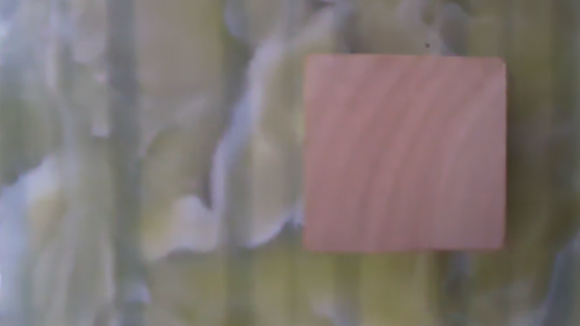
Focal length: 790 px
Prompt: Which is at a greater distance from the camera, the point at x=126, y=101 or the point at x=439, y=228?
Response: point at x=126, y=101

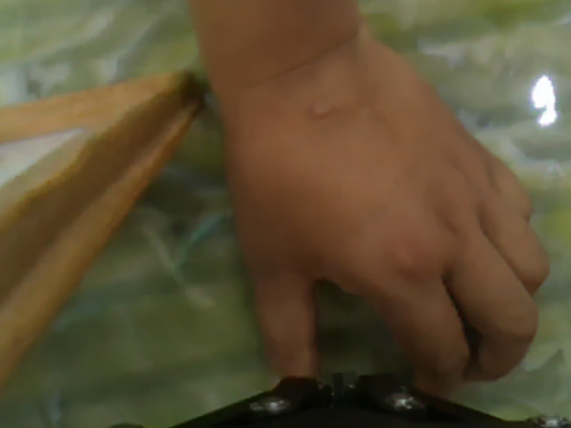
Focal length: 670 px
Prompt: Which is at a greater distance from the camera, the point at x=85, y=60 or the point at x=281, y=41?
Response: point at x=85, y=60

